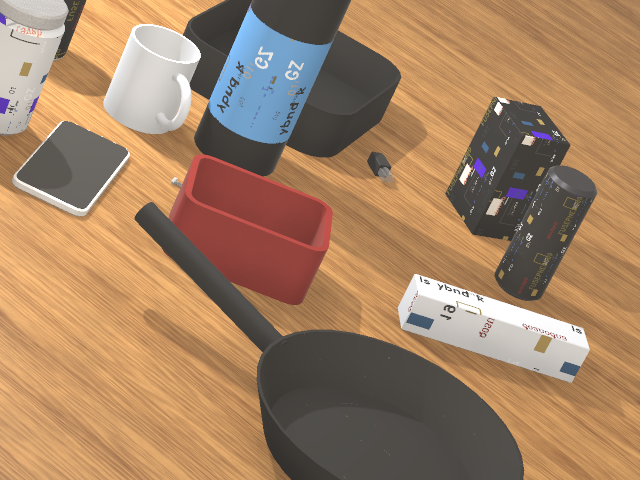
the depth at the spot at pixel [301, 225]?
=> Approximately 6.7ft.
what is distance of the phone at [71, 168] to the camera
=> Approximately 6.6ft.
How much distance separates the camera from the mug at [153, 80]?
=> Approximately 7.0ft.
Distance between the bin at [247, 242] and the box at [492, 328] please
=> Approximately 0.8ft.
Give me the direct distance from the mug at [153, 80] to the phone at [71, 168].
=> Approximately 0.5ft.
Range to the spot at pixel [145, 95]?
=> Approximately 7.0ft.
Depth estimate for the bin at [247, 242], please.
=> Approximately 6.4ft.
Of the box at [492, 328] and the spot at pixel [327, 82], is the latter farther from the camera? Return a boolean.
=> True
